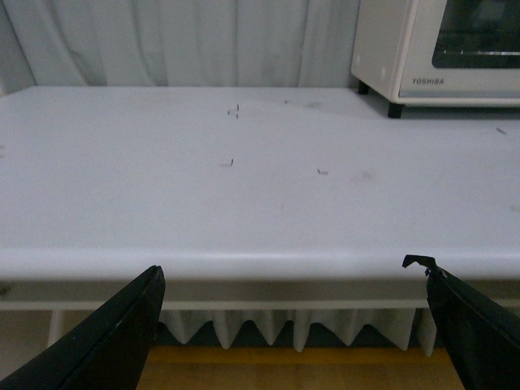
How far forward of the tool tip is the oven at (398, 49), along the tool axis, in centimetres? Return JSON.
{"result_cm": 38.9}
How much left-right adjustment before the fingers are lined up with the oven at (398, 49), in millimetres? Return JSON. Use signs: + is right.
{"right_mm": 175}
